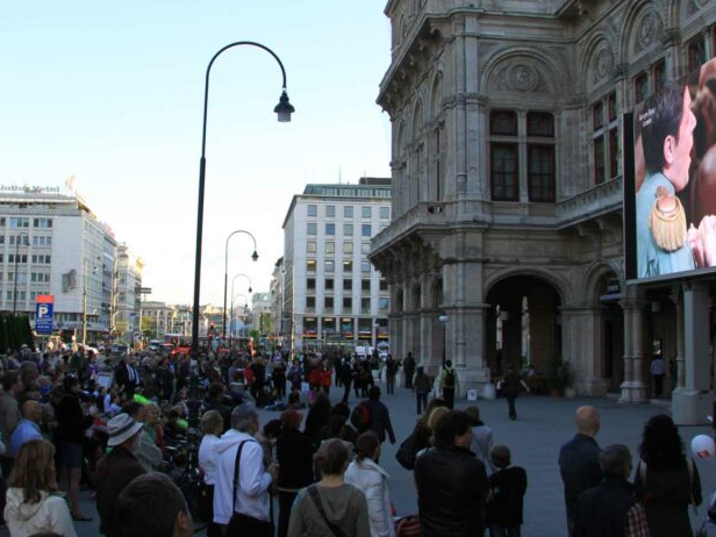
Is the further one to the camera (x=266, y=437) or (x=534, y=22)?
(x=534, y=22)

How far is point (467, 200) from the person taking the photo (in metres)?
35.5

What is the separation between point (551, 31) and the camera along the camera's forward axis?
3649 centimetres

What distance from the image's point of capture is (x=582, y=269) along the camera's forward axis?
115 feet

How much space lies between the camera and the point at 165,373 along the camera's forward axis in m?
27.6

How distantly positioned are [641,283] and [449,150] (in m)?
12.7

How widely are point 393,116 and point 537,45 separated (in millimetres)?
13659

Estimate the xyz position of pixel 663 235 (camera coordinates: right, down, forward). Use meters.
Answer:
(8.01, -0.89, 24.04)

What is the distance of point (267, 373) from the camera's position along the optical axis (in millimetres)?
44066

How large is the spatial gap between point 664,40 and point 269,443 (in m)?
22.6

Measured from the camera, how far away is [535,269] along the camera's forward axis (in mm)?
35593

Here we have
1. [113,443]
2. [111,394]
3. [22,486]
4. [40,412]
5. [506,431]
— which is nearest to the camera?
[22,486]

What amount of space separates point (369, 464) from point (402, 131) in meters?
41.2

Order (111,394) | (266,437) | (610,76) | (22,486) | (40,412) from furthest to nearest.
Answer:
(610,76)
(111,394)
(266,437)
(40,412)
(22,486)

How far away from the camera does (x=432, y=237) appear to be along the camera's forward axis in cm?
3636

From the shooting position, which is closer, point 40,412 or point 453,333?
point 40,412

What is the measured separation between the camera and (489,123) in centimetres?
3641

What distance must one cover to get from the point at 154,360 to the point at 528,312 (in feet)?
56.0

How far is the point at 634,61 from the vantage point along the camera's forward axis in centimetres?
3127

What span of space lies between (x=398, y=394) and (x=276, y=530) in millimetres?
27742

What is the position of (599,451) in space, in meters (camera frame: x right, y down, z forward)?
(1.83, 1.39, 7.01)

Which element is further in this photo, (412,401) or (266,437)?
(412,401)

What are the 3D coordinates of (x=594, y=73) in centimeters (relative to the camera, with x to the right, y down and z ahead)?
(913, -754, 3484)
